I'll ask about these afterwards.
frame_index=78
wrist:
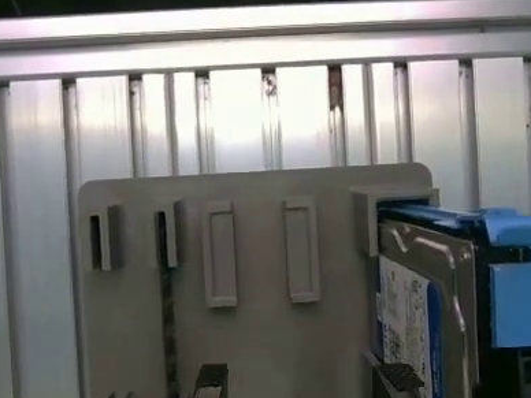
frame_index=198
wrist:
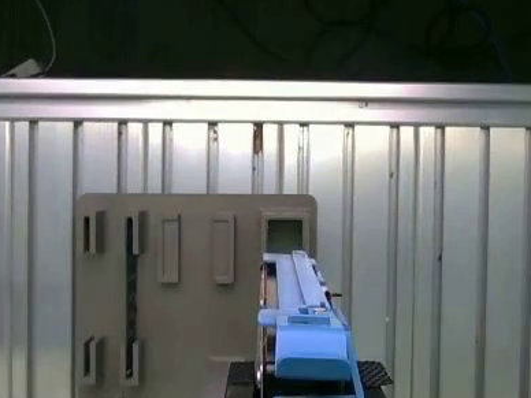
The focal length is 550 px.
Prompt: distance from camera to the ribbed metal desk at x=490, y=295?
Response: 0.479 m

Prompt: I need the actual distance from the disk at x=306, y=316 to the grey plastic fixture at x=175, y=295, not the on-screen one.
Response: 0.339 m

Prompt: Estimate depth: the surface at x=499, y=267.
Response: 0.478 m

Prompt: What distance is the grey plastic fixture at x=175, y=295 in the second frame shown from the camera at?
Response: 0.474 m

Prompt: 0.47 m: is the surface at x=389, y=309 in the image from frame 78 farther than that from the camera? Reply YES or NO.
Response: NO

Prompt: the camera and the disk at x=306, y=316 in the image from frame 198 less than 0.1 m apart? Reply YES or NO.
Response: NO

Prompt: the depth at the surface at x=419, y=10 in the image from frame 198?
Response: 1.286 m

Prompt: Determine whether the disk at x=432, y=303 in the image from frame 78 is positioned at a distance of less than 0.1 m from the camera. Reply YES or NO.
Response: NO

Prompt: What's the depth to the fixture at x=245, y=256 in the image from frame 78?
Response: 0.317 m

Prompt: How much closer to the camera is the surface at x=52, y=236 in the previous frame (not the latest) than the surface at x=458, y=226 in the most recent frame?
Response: 0.153 m

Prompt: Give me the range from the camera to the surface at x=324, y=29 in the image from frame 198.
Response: 1.292 m

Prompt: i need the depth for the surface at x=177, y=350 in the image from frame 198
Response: 0.476 m

